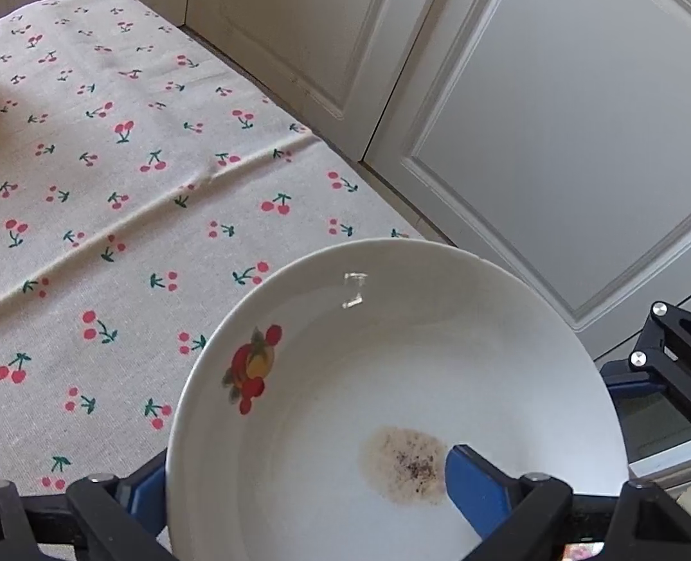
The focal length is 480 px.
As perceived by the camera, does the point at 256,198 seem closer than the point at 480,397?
No

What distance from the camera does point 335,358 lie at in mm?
170

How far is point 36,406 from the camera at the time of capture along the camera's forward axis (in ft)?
0.523

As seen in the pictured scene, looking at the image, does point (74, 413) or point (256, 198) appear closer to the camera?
point (74, 413)

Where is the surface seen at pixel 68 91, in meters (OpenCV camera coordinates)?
(-0.178, -0.131, 0.261)

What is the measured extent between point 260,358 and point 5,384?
0.115 m

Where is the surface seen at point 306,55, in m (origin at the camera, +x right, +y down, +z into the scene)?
(-0.074, -0.460, 0.897)

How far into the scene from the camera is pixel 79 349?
179 millimetres

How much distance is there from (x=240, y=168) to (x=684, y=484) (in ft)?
1.984

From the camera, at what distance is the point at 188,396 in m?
0.127

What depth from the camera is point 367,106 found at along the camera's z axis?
869 millimetres

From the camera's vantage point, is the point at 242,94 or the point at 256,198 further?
the point at 242,94

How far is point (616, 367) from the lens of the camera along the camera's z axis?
18.9 centimetres

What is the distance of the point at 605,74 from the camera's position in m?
0.538

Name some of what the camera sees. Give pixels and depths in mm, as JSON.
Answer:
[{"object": "plate", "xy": [379, 369], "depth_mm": 177}]

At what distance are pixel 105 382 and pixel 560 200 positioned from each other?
0.704 metres

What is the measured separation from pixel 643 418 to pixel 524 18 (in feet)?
2.306

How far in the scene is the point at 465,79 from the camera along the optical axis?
27.75 inches
